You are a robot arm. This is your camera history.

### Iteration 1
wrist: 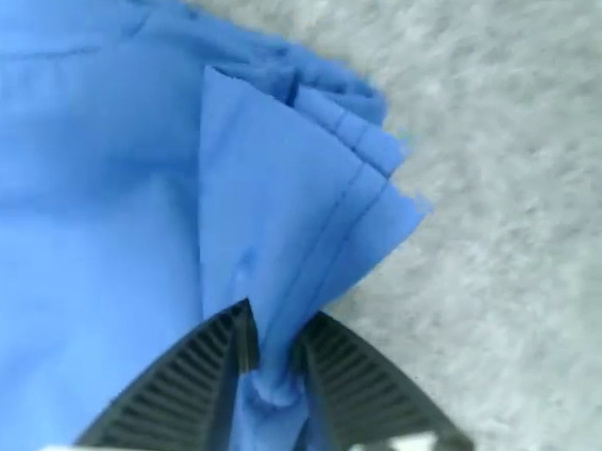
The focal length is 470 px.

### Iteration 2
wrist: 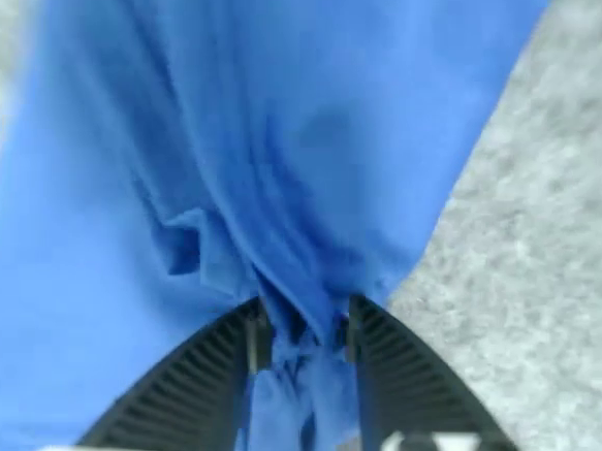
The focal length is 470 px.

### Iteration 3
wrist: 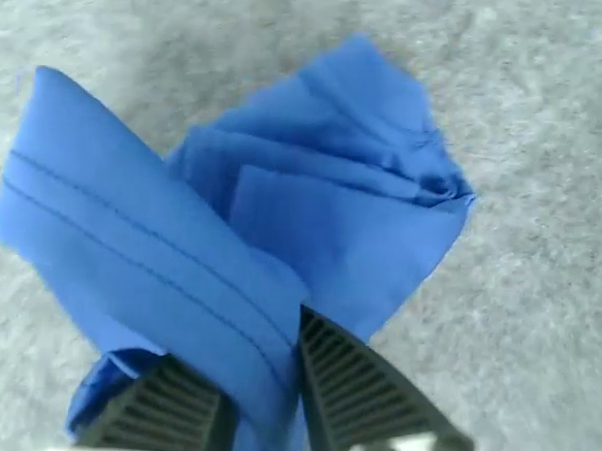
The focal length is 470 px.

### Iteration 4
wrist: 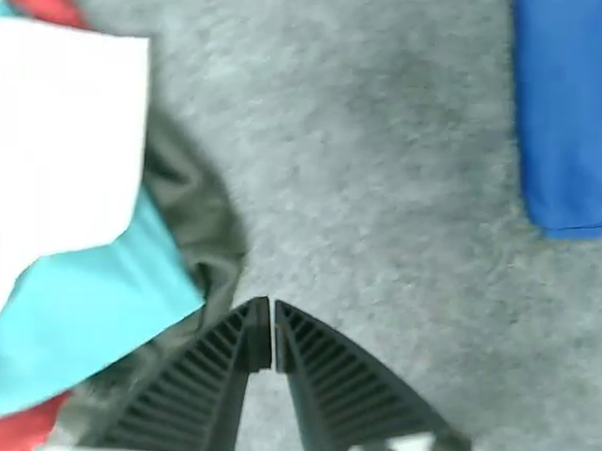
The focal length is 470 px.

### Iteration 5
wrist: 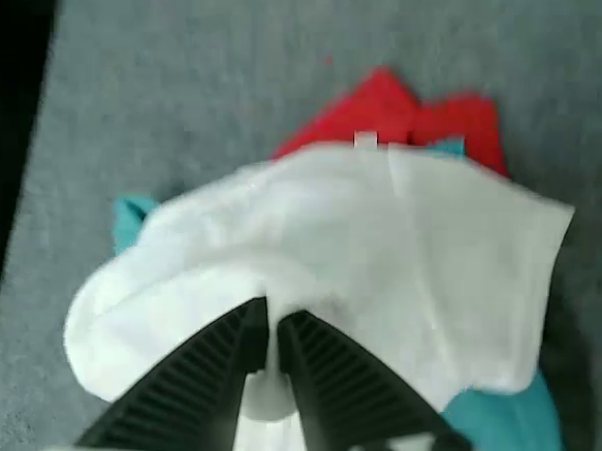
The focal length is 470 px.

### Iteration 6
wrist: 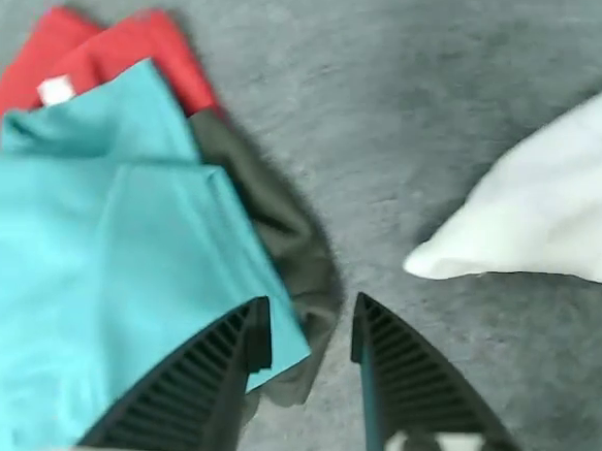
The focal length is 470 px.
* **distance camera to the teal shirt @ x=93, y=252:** 207 millimeters
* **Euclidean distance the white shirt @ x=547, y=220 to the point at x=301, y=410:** 169 millimeters
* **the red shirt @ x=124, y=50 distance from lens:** 253 millimeters
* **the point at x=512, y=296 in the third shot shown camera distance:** 221 millimeters
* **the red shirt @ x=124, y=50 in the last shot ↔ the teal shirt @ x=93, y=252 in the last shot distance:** 116 millimeters
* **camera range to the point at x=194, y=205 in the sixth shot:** 227 millimeters
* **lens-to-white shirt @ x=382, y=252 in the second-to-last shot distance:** 224 millimeters
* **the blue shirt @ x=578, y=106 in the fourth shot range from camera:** 218 millimeters
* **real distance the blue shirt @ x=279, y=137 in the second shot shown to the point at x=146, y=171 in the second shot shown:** 40 millimeters
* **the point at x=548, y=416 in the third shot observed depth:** 221 millimeters
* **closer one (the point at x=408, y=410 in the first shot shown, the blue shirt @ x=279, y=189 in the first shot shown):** the point at x=408, y=410 in the first shot shown
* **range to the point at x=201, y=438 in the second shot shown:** 84 millimeters
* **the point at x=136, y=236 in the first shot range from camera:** 147 millimeters
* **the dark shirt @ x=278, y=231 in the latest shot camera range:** 248 millimeters
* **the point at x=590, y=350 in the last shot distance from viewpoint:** 254 millimeters
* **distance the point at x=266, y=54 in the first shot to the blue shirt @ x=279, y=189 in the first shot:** 41 millimeters
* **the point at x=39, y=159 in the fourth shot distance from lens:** 199 millimeters
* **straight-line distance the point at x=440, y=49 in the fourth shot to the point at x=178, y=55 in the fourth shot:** 135 millimeters
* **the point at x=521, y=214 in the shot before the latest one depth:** 260 millimeters
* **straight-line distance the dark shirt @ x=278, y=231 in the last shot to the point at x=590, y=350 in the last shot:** 181 millimeters
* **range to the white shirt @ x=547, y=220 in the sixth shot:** 231 millimeters
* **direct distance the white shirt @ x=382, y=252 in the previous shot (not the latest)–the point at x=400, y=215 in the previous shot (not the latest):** 24 millimeters
